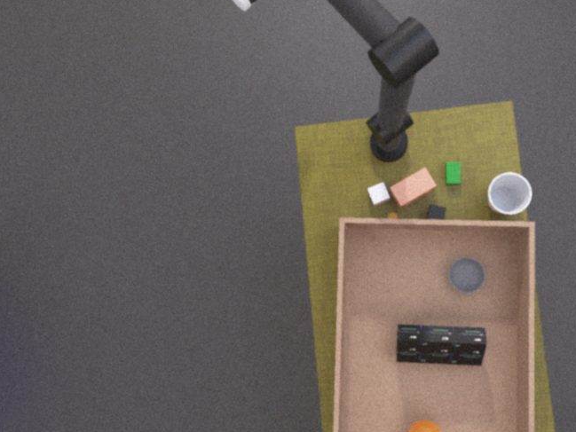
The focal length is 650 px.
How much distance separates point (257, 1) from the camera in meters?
2.547

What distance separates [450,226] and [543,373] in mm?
383

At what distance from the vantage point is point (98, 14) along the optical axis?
2.639 m

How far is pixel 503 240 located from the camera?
1423mm

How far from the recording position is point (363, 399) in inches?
56.20

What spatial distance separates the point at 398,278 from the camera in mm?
1447

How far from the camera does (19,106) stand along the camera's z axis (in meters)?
2.642

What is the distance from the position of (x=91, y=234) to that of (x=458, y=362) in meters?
1.636

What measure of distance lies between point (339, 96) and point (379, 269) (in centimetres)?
115.3

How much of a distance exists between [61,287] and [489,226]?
5.841 ft

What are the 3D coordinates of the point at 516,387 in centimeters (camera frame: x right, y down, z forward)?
(49.9, 37.3, 138.2)

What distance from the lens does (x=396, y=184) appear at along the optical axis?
1.430 metres

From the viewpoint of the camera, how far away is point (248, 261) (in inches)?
95.77

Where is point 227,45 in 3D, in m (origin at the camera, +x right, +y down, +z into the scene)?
(-0.234, -0.664, 2.544)

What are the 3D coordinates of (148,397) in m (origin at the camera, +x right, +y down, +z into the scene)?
(-0.523, 0.683, 2.427)

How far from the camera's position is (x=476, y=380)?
1397 millimetres

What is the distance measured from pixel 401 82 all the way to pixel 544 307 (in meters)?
1.662

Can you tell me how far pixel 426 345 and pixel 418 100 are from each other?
4.243ft
